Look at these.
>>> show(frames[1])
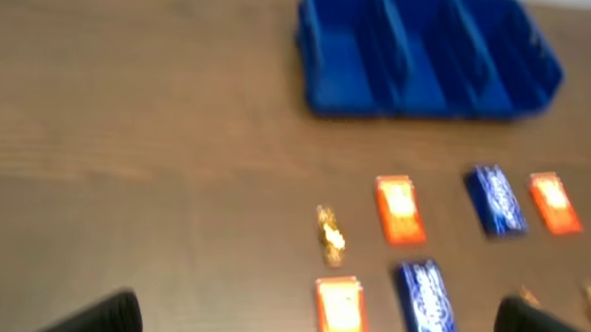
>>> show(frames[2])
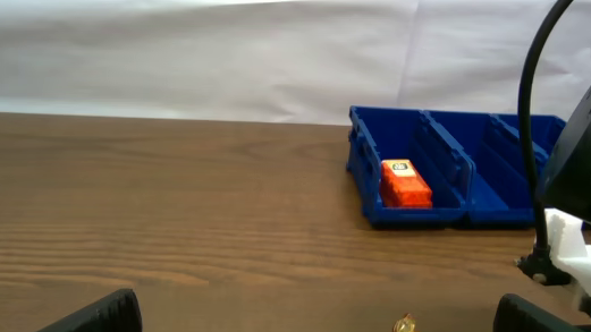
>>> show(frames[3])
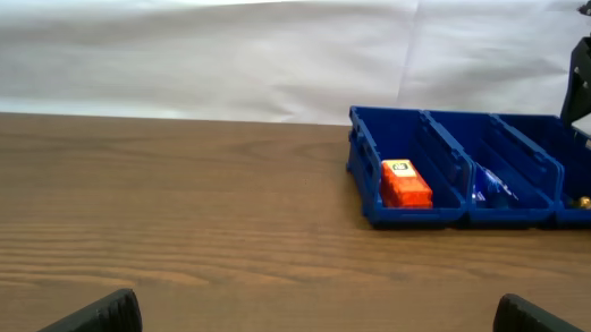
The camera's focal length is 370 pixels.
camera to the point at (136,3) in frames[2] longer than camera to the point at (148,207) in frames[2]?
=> yep
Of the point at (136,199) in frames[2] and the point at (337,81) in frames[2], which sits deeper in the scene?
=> the point at (337,81) in frames[2]
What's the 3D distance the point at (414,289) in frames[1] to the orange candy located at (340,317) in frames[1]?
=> 0.070 metres
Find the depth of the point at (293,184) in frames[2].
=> 0.462 metres
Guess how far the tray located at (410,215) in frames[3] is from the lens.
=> 0.368 metres
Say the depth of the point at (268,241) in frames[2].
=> 0.367 metres
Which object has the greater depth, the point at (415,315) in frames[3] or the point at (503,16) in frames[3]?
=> the point at (503,16) in frames[3]
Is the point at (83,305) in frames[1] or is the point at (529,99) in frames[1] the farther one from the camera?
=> the point at (529,99) in frames[1]
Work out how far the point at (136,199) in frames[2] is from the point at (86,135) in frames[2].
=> 0.200 metres
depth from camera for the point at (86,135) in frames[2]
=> 0.547 metres
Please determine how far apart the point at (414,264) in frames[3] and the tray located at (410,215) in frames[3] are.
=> 0.049 metres
